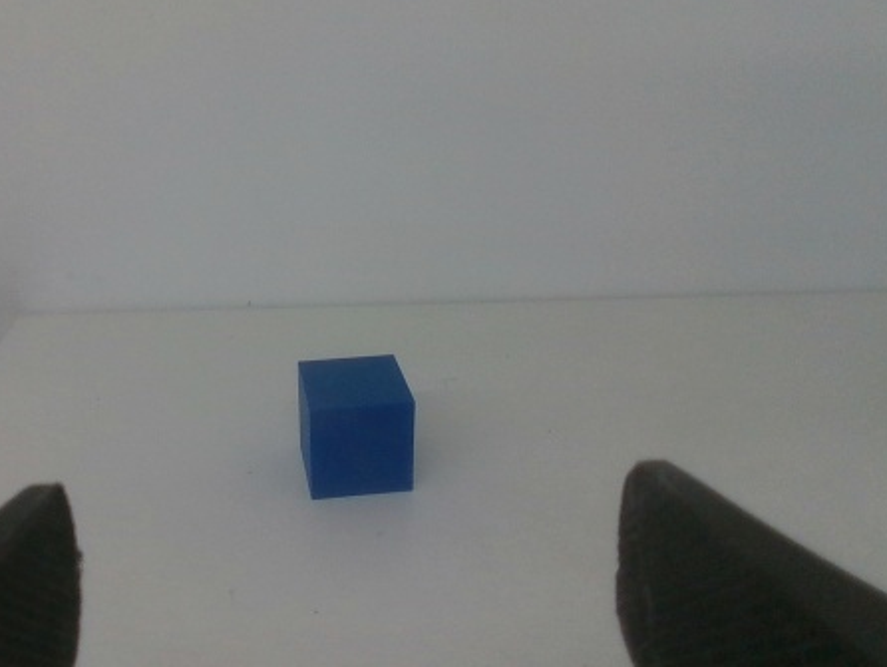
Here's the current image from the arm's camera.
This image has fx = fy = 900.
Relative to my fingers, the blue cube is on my right.
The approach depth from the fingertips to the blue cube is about 11.4 inches.
